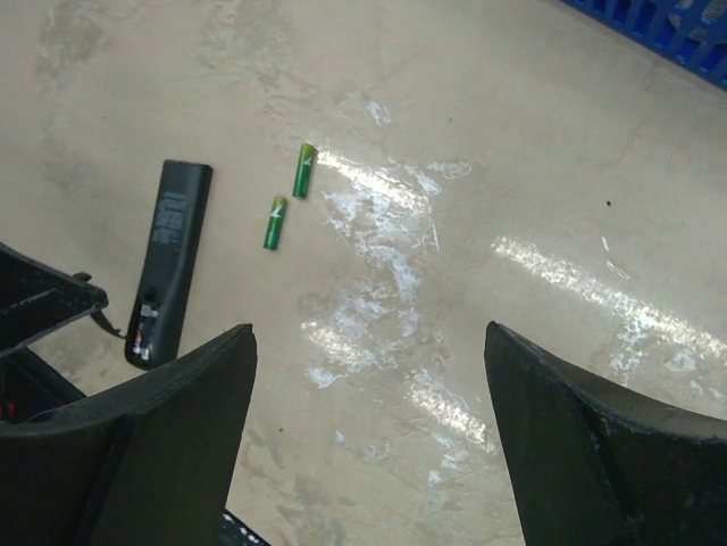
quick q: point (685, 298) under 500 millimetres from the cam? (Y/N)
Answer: Y
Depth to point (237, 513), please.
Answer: 365 millimetres
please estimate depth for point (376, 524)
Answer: 331 millimetres
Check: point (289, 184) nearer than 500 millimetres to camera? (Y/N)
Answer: Y
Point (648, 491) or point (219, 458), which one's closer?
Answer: Point (648, 491)
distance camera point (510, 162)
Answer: 318 millimetres
